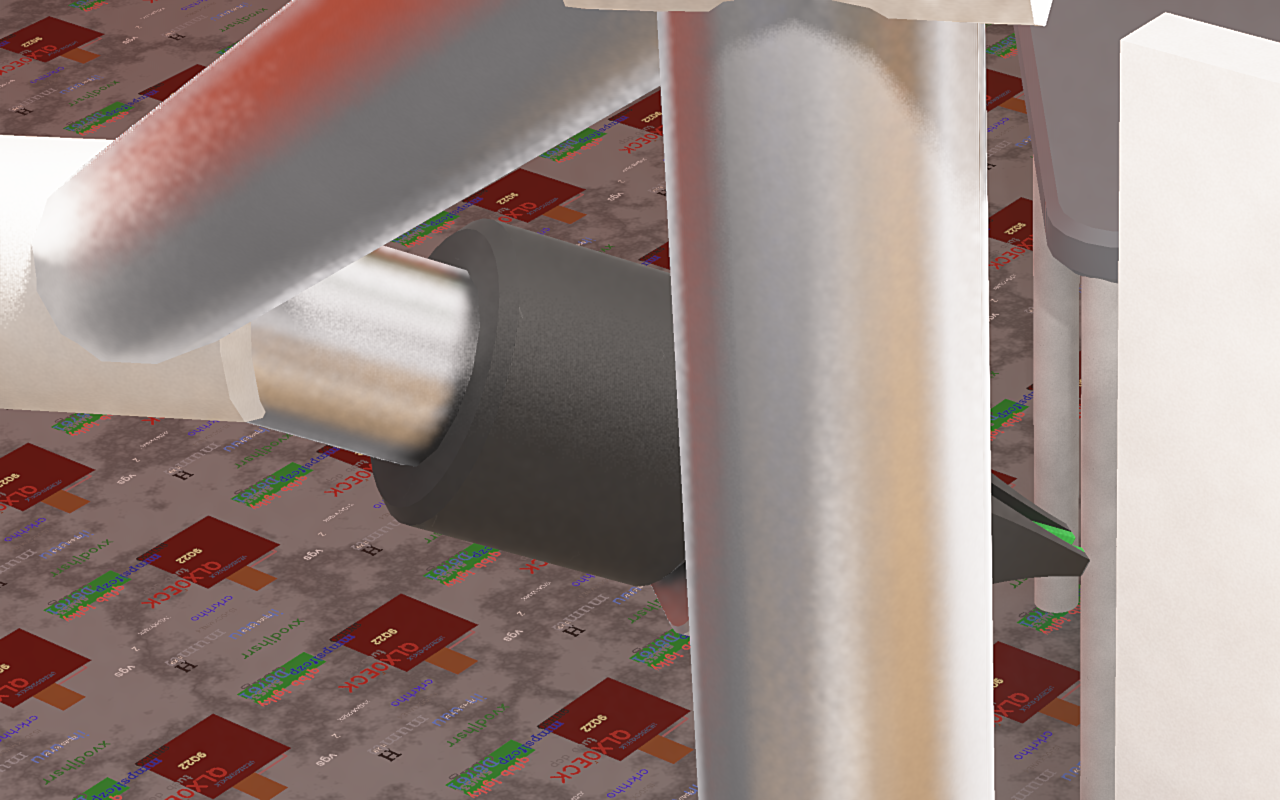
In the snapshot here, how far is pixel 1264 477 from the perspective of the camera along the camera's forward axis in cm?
110.6

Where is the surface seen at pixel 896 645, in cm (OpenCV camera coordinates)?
(3.4, 3.3, 58.5)

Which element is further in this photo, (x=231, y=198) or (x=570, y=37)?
(x=231, y=198)

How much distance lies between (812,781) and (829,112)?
0.333 feet

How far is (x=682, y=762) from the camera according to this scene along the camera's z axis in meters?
2.640

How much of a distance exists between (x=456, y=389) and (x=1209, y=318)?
0.953 feet

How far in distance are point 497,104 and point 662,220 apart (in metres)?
2.657

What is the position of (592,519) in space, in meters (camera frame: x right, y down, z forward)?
(-0.010, 0.024, 0.879)

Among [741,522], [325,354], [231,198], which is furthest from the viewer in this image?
[325,354]

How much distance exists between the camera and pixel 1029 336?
309.5 cm

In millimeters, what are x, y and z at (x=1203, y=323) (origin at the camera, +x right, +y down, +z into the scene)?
(141, -19, 1099)

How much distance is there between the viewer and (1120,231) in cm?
110.4

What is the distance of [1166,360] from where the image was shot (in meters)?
1.112

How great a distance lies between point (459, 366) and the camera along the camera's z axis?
868mm

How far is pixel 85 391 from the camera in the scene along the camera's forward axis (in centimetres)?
84.4

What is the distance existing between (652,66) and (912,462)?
0.068 meters

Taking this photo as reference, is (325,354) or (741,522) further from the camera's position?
(325,354)

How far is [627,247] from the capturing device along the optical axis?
127.78 inches

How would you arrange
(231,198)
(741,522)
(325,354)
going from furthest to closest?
(325,354) → (231,198) → (741,522)

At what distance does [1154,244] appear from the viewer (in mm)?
1099

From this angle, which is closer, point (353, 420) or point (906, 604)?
point (906, 604)

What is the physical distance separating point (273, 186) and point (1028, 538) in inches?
10.88

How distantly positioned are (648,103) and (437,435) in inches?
102.51
